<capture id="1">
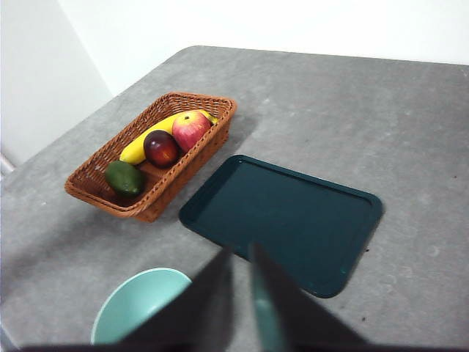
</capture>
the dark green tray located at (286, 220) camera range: 46.8 cm
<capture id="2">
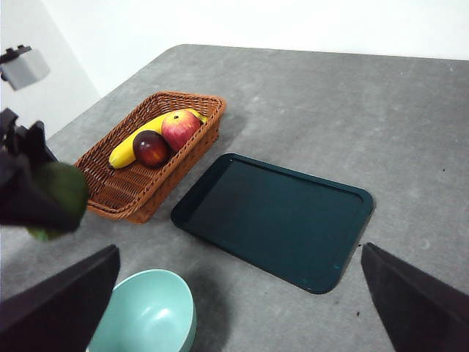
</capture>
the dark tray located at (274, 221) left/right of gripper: right
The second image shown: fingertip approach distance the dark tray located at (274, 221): 30.6 cm
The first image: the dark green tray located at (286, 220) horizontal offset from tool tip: right: 6.5 cm
